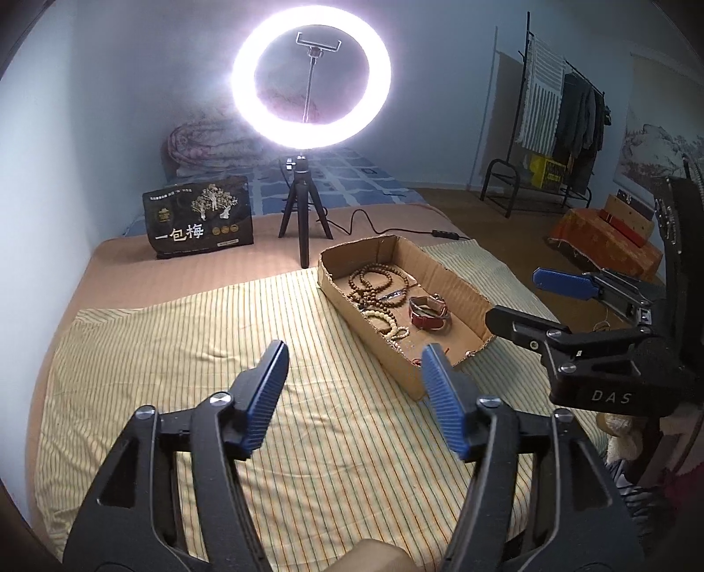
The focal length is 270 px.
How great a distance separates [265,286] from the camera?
0.442 meters

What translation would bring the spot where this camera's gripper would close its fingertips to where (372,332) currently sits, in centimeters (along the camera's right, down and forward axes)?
(2.3, 2.9, 18.4)

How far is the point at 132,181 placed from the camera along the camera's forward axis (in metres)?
0.655

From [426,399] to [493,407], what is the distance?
25.3cm

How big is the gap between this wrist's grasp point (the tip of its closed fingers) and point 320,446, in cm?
18.7

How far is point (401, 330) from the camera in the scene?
0.385 m

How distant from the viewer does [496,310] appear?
14.5 centimetres

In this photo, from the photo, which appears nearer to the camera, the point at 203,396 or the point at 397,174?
the point at 203,396

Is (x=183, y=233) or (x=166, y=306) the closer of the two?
(x=166, y=306)

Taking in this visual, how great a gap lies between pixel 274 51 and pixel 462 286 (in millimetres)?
491

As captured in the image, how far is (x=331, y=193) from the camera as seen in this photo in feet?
2.809

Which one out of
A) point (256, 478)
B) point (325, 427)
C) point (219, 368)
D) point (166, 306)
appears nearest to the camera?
point (256, 478)

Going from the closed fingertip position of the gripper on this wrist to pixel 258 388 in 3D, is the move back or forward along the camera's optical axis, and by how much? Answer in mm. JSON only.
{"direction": "back", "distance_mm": 49}

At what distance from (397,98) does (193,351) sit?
1855mm

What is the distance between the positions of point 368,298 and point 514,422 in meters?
0.356

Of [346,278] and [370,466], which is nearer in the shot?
[370,466]

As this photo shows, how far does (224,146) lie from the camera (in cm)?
99.2

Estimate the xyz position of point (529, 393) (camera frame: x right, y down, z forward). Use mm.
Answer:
(250, 164, 299)

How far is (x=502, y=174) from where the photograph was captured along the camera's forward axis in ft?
6.307

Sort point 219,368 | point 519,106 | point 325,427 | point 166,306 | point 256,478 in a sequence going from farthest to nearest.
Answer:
point 519,106 > point 166,306 > point 219,368 > point 325,427 > point 256,478

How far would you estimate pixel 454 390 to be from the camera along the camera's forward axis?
0.083 metres

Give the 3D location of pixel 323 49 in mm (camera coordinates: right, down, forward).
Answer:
(-46, -358, 311)

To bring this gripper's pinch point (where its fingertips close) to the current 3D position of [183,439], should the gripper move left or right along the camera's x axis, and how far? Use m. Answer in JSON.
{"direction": "left", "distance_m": 0.050}

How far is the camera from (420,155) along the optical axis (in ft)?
6.031

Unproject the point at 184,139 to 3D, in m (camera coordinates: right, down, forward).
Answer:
(-0.719, -0.591, 0.887)

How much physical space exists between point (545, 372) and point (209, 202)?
2.209 ft
